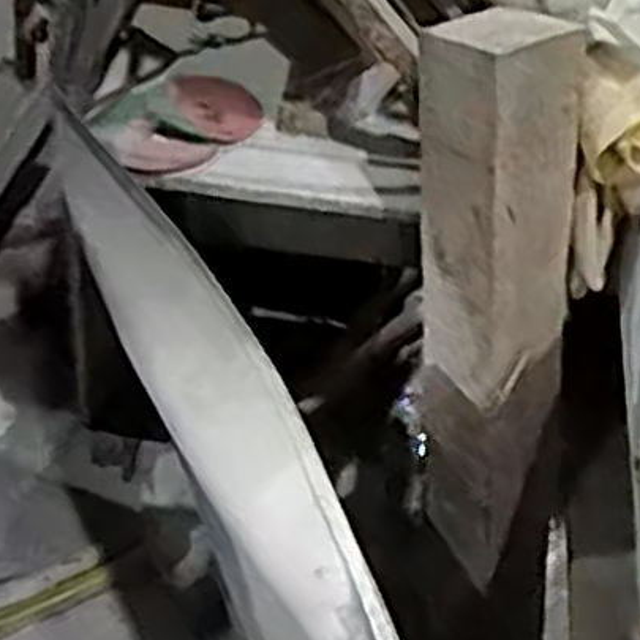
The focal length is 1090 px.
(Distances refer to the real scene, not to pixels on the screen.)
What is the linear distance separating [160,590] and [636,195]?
78.3cm

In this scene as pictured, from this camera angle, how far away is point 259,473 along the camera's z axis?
27.88 inches

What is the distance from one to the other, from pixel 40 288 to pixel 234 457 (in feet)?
2.837

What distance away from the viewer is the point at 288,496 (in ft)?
2.236

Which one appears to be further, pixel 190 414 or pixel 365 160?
pixel 365 160

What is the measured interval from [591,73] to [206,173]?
298mm

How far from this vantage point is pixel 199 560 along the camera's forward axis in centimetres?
127.4

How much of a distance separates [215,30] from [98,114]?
158 mm

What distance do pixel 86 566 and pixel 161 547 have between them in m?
0.087

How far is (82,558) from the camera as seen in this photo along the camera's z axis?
4.217ft

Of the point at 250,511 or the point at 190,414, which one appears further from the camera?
the point at 190,414

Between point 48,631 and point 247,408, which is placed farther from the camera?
point 48,631

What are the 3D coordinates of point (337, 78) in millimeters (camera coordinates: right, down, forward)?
(14, -185, 838)

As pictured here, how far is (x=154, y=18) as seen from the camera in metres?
0.957

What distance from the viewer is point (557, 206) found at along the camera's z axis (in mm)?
736

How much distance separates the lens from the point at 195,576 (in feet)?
4.161

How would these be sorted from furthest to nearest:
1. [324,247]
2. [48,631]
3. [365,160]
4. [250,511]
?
1. [48,631]
2. [324,247]
3. [365,160]
4. [250,511]

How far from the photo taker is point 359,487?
4.676 ft

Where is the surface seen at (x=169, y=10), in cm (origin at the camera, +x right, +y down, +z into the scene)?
(-12.8, -26.8, 96.1)

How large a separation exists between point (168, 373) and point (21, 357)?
0.821m

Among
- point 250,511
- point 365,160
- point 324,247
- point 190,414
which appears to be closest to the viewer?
point 250,511

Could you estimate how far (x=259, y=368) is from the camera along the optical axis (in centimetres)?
76.5

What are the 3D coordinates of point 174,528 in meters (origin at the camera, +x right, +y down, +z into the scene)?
(-0.169, 0.246, 1.298)
